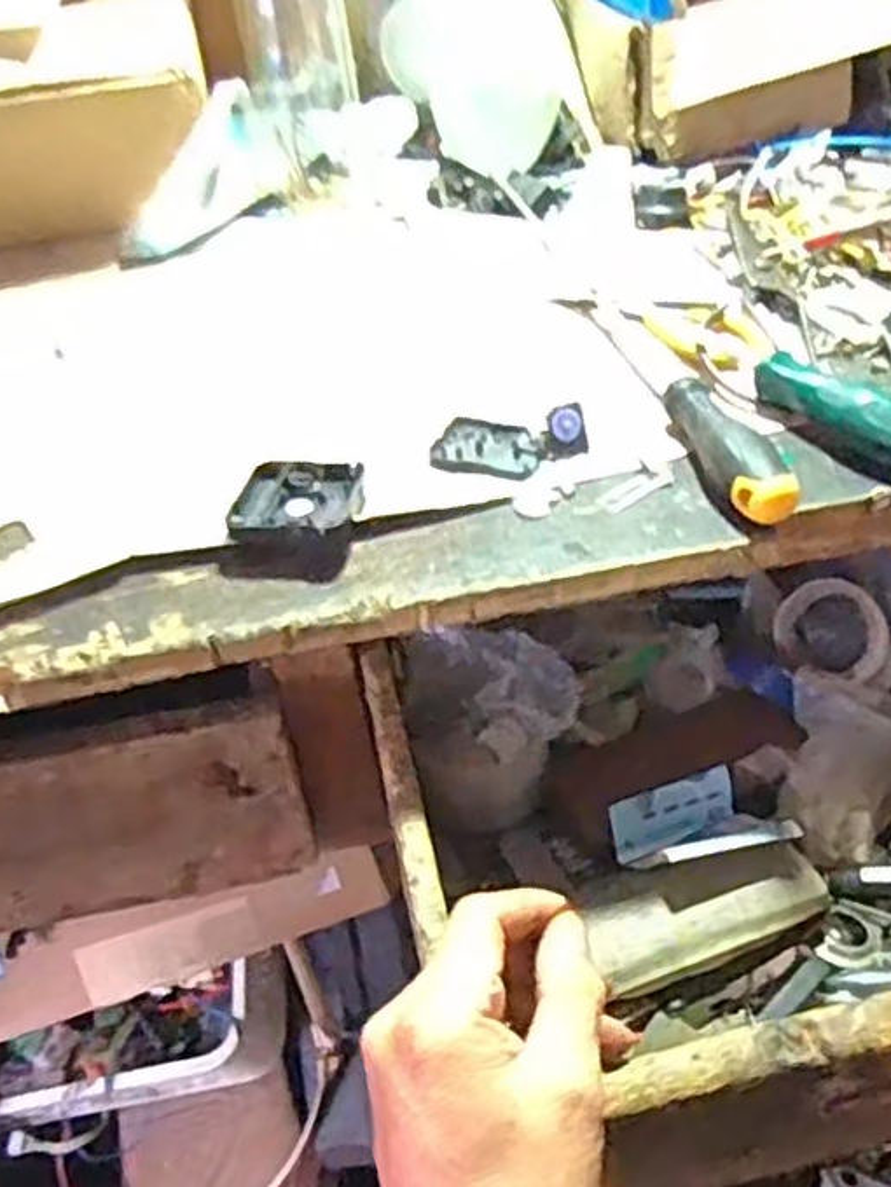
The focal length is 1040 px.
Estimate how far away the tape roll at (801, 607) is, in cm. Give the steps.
Endpoints: (772, 631), (890, 631)
Physical size ≈ 6.6 cm
Size in the image = 890 − 772 = 118 px
Distance from the camera = focal length × physical size / size in the image = 1040 × 6.6 / 118 = 58.2 cm
